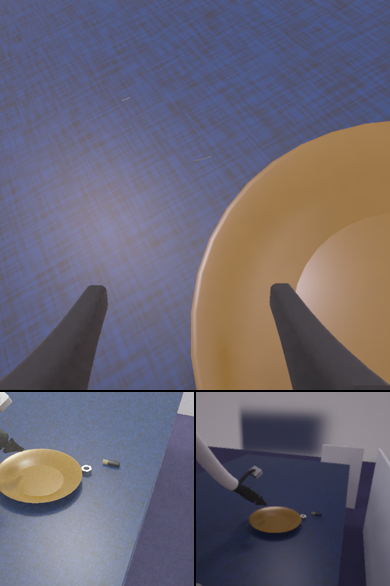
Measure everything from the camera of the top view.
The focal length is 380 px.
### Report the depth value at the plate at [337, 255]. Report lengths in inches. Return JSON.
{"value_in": 8.1}

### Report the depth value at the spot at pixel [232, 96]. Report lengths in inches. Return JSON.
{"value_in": 11.0}

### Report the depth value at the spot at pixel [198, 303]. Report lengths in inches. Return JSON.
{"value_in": 7.2}

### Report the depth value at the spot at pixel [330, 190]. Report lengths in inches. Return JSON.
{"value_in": 8.5}

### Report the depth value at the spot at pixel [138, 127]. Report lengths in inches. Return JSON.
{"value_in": 11.0}

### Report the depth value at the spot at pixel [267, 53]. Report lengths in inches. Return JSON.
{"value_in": 11.7}

